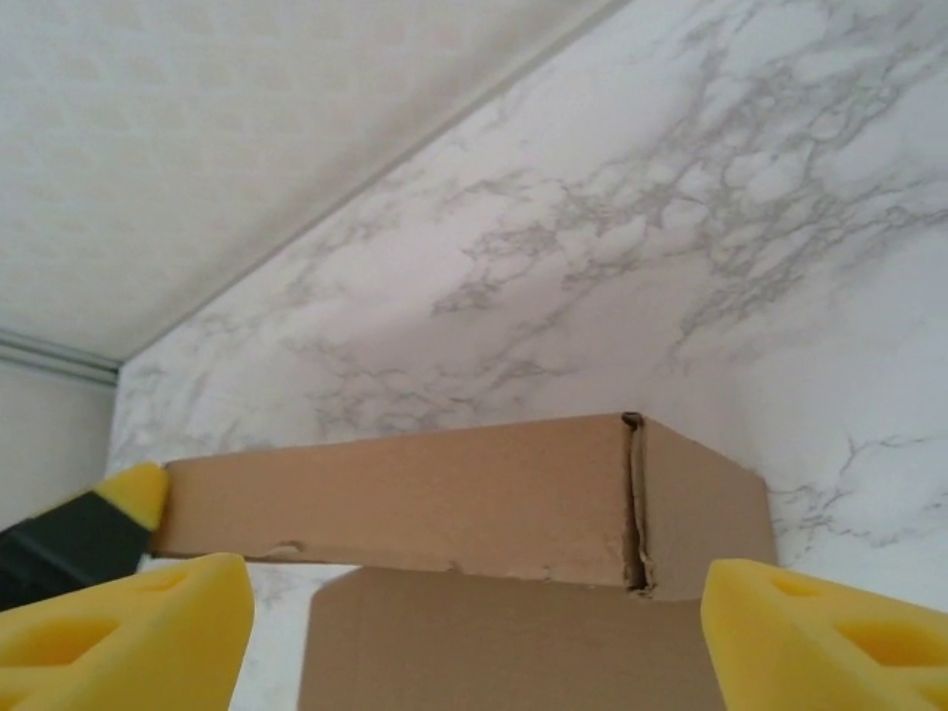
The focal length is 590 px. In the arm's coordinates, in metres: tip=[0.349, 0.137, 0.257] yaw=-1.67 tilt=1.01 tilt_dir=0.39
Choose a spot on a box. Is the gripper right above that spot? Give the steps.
Box: pixel (584, 526)
Where the gripper would land: (790, 603)
Gap right in the picture ≈ -0.020 m
Gap up in the picture ≈ 0.019 m
Picture right, in the arm's axes = (cos(yaw), sin(yaw)) = (cos(-1.67), sin(-1.67)) = (-0.099, -0.995)
Picture up, in the arm's axes = (-sin(yaw), cos(yaw)) = (0.995, -0.099)
Move = gap right × picture right + gap up × picture up = -0.020 × (-0.099, -0.995) + 0.019 × (0.995, -0.099) = (0.021, 0.018) m
Target = tip + move = (0.349, 0.137) + (0.021, 0.018) = (0.370, 0.155) m
Length of the move = √(0.021² + 0.018²) = 0.028 m
Lined up (within 0.02 m)? 0.028 ≥ 0.02, so no
